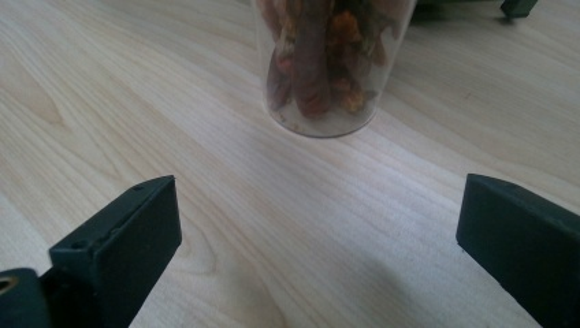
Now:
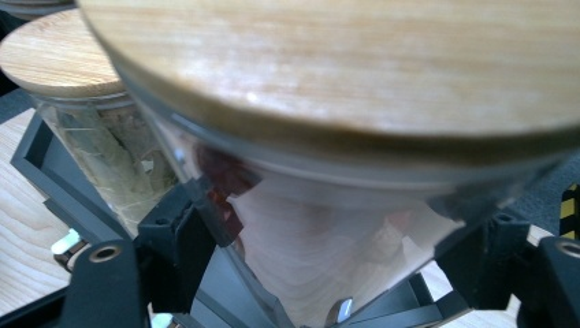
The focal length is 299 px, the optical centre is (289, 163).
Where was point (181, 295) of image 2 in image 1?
out of view
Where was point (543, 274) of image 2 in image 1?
on the gripper
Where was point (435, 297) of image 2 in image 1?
out of view
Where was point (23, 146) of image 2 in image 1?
out of view
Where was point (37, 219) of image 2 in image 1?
out of view
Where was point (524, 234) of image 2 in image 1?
out of view
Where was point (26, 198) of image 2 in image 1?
out of view
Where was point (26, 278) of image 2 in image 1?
out of view
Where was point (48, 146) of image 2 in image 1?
out of view
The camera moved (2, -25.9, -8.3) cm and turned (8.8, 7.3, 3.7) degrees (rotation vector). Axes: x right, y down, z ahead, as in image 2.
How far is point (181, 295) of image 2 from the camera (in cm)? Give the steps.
Match in image 1: out of view, so can't triangulate
Depth ≈ 7.2 cm
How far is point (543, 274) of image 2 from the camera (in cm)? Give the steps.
Match in image 1: it moves with the camera, so can't triangulate
Depth ≈ 6.1 cm
